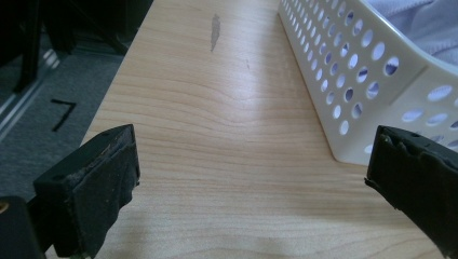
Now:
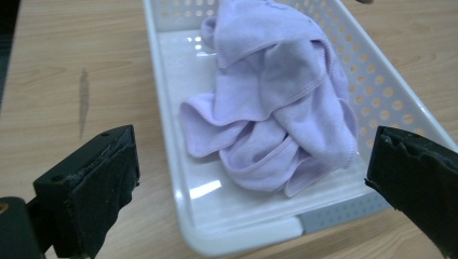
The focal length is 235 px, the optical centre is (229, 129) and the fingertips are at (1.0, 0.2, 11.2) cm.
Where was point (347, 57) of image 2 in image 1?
out of view
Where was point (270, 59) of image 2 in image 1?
[426, 14]
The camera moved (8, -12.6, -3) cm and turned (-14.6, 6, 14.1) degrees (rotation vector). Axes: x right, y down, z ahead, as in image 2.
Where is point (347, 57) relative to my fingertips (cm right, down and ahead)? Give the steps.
Match in image 1: out of view, so can't triangulate
Depth by eye ≈ 25.9 cm
Right of the camera = (x - centre x) · depth / focal length = (347 - 229) · 25.9 / 235 = 13.0 cm
Down from the camera = (y - centre y) · depth / focal length = (57 - 129) · 25.9 / 235 = -7.9 cm
From the fingertips = (right, down, depth) - fingertips = (13.0, -7.9, 25.9) - (1.0, 0.2, 11.2) = (12.0, -8.1, 14.7) cm
Between the fingers? no
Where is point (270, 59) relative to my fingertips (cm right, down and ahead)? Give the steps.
Match in image 1: (426, 14)
Lens distortion: small
Without the rotation = (426, 14) rotated by (14.6, -6, -14.1) degrees = (377, -110)
Parallax in y = -110 - 59 = -169 px
Pixels from centre = -110 - 129 = -239 px
Depth = (focal length · move down - pixels from centre · move ahead) / parallax = (235 · (-12.6) - (-239) · (-3)) / (-169) = (-2961 - 717) / (-169) = -3678 / (-169) = 21.8 cm
Right of the camera = (x - centre x) · depth / focal length = (270 - 229) · 21.8 / 235 = 3.8 cm
Down from the camera = (y - centre y) · depth / focal length = (59 - 129) · 21.8 / 235 = -6.5 cm
From the fingertips = (right, down, depth) - fingertips = (3.8, -6.5, 21.8) - (1.0, 0.2, 11.2) = (2.8, -6.7, 10.6) cm
Between the fingers? no
